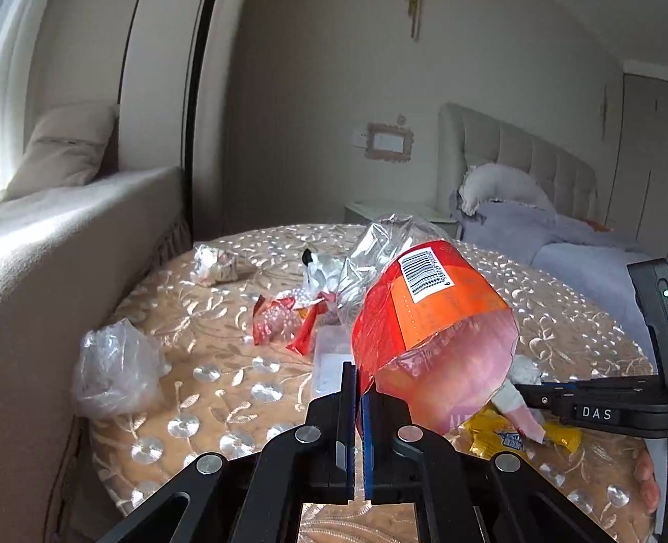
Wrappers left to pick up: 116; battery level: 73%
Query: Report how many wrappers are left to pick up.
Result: There are 116 wrappers left to pick up.
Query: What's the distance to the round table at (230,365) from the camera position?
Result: around 25.2 cm
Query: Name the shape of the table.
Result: Round
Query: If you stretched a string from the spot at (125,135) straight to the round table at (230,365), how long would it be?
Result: around 98.8 cm
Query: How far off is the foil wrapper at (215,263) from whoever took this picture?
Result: around 37.1 cm
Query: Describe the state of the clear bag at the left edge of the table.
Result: Crumpled into a ball
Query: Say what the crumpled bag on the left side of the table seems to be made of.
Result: It seems to be made of thin, clear plastic.
